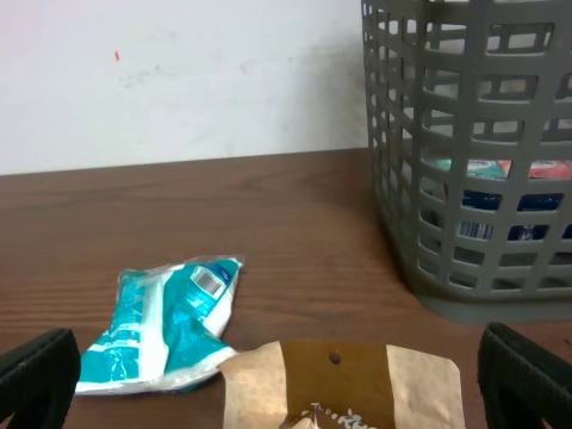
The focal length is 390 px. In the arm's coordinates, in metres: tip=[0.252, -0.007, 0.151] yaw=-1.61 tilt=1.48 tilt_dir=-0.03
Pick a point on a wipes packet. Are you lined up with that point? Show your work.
Wipes packet: pixel (159, 352)
Going straight down, the gripper lands: below the image
Offset right in the image ≈ -0.078 m
Offset up in the image ≈ 0.109 m
Image right, in the arm's axes = (cos(yaw), sin(yaw)) = (cos(-1.61), sin(-1.61)) = (-0.039, -0.999)
Image up, in the arm's axes = (-sin(yaw), cos(yaw)) = (0.999, -0.039)
Move = offset right × image right + offset up × image up = -0.078 × (-0.039, -0.999) + 0.109 × (0.999, -0.039) = (0.112, 0.074) m
Target = tip + move = (0.252, -0.007) + (0.112, 0.074) = (0.364, 0.067) m
Length of the move = √(0.112² + 0.074²) = 0.134 m
Lined up (within 0.02 m)? 0.134 ≥ 0.02, so no
